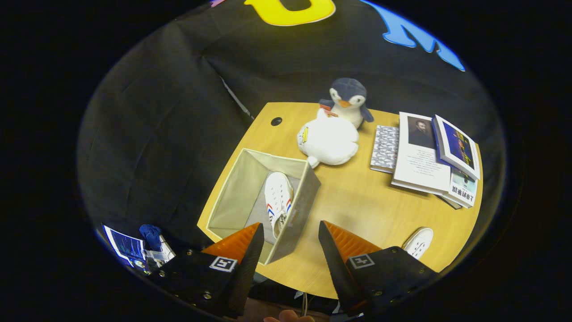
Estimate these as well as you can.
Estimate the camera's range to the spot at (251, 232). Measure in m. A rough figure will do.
Maybe 0.12 m.
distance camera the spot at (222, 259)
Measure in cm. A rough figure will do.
Depth: 6 cm.
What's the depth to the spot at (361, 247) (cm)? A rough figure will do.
8 cm from the camera.
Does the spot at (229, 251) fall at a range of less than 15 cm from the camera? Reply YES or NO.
YES
